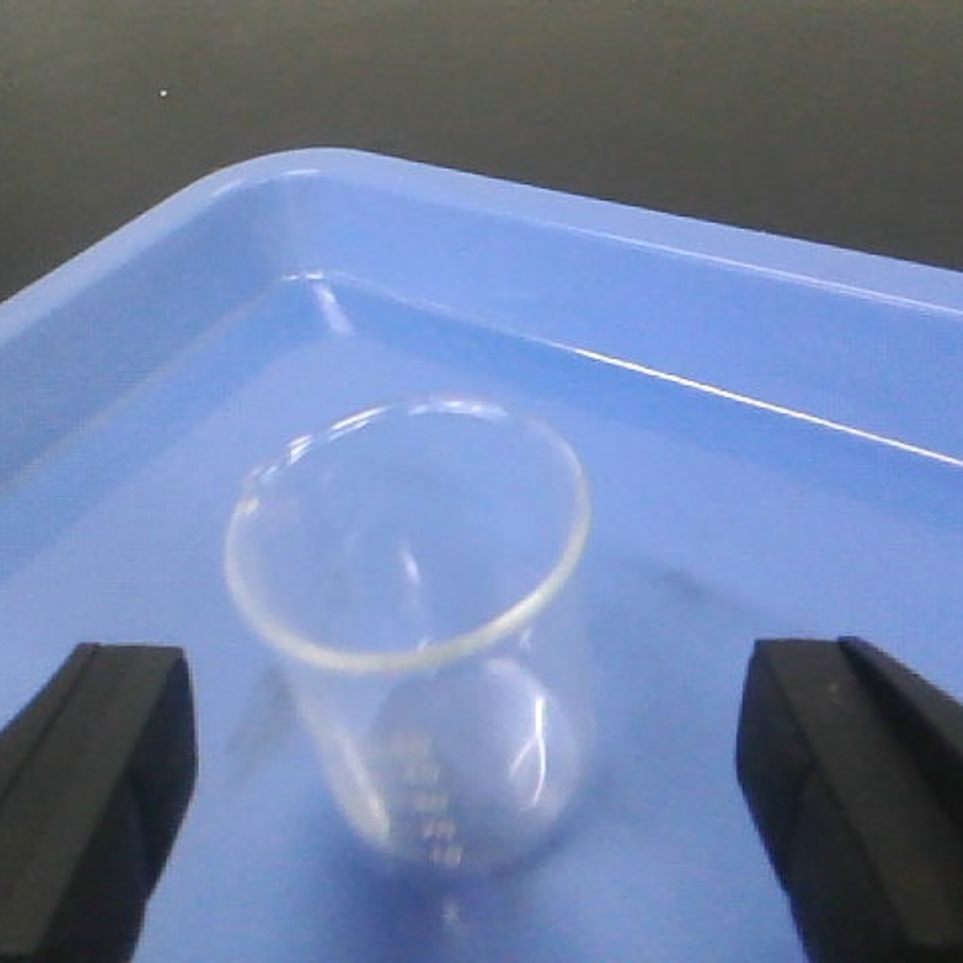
The gap from the gripper tips to the blue plastic tray is around 124 millimeters.
